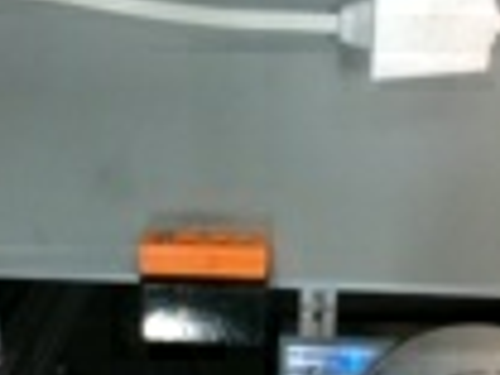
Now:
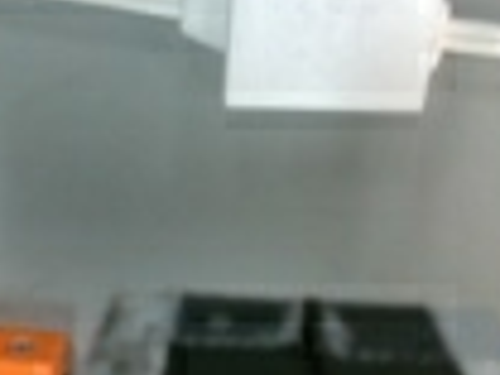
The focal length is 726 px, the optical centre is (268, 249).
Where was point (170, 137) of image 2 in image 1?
[331, 103]
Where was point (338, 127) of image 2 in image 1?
[435, 86]
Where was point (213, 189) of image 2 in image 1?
[358, 133]
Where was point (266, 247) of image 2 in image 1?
[392, 168]
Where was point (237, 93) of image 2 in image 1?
[379, 70]
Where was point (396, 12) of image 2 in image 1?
[468, 14]
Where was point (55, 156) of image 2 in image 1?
[262, 122]
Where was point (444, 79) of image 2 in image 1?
[499, 49]
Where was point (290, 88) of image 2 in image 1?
[409, 64]
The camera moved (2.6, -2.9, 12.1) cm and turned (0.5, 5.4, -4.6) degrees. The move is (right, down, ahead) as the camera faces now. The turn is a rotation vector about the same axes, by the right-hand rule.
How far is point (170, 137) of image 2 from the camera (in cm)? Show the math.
Same point in image 1: (331, 103)
Lens distortion: small
Without the rotation = (331, 103) rotated by (-0.5, -5.4, 4.6) degrees = (274, 113)
Shift in x = 274 - 170 = 104 px
Pixels from centre = 274 - 268 = 6 px
Depth = (focal length * move right - pixels from centre * move ahead) / shift = (726 * 2.6 - 6 * 12.1) / 104 = (1887.6 - 72.6) / 104 = 1815 / 104 = 17.5 cm
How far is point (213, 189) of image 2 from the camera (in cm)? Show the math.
Same point in image 1: (358, 133)
Lens distortion: small
Without the rotation = (358, 133) rotated by (-0.5, -5.4, 4.6) degrees = (298, 145)
Shift in x = 298 - 213 = 85 px
Pixels from centre = 298 - 268 = 30 px
Depth = (focal length * move right - pixels from centre * move ahead) / shift = (726 * 2.6 - 30 * 12.1) / 85 = (1887.6 - 363) / 85 = 1524.6 / 85 = 17.9 cm
